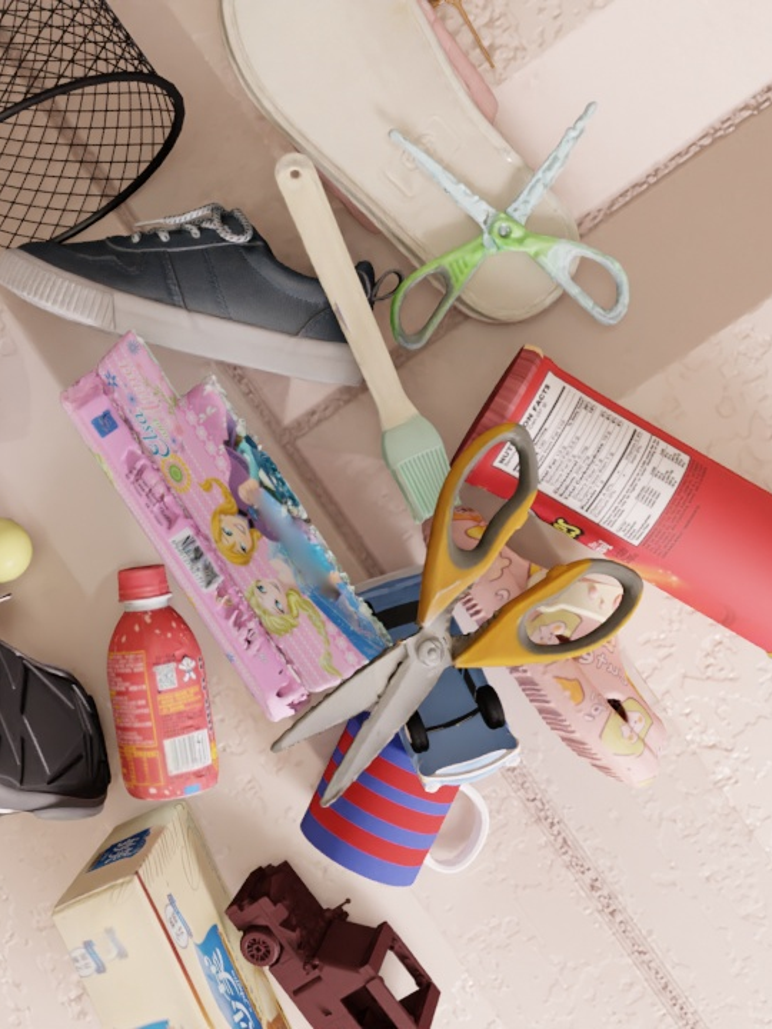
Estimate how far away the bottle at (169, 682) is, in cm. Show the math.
Opposite edges: (138, 565), (174, 800)
Actual span parallel to the image plane ≈ 14.4 cm
Apparent span = sqrt((174 - 138)^2 + (800 - 565)^2) = 238 px
Focal length ≈ 1310 px
Distance = focal length * actual span / apparent span = 1310 * 14.4 / 238 = 79.3 cm
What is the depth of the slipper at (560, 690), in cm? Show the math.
Opposite edges: (455, 511), (663, 746)
Actual span parallel to the image plane ≈ 17.9 cm
Apparent span = sqrt((663 - 455)^2 + (746 - 511)^2) = 314 px
Distance = focal length * actual span / apparent span = 1310 * 17.9 / 314 = 74.7 cm
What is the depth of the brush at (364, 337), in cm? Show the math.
Opposite edges: (277, 160), (436, 501)
Actual span parallel to the image plane ≈ 20.9 cm
Apparent span = sqrt((436 - 277)^2 + (501 - 160)^2) = 376 px
Distance = focal length * actual span / apparent span = 1310 * 20.9 / 376 = 72.8 cm
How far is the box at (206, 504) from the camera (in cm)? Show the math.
Opposite edges: (115, 344), (337, 685)
Actual span parallel to the image plane ≈ 23.1 cm
Apparent span = sqrt((337 - 115)^2 + (685 - 344)^2) = 407 px
Distance = focal length * actual span / apparent span = 1310 * 23.1 / 407 = 74.4 cm
